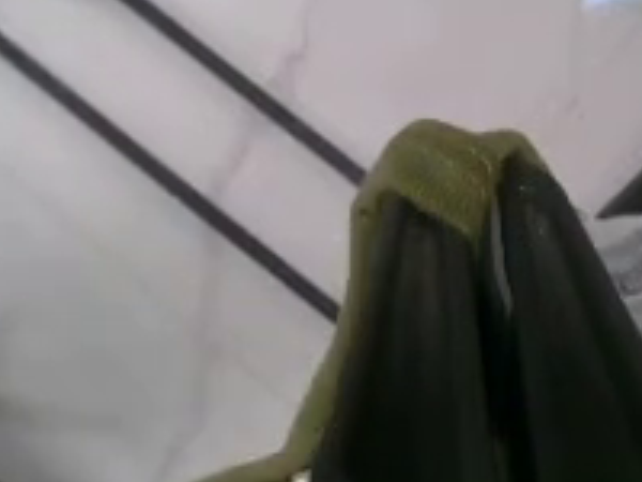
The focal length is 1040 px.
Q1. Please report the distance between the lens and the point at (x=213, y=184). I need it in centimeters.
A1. Approximately 111.2 cm.

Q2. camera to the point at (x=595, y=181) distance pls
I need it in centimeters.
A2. Approximately 121.2 cm.

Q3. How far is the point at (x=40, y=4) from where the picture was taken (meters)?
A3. Approximately 1.154 m.

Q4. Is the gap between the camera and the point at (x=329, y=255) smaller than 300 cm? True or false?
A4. True.

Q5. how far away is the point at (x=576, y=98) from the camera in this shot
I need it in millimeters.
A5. Approximately 1258 mm.

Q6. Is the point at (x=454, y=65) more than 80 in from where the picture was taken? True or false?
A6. False.

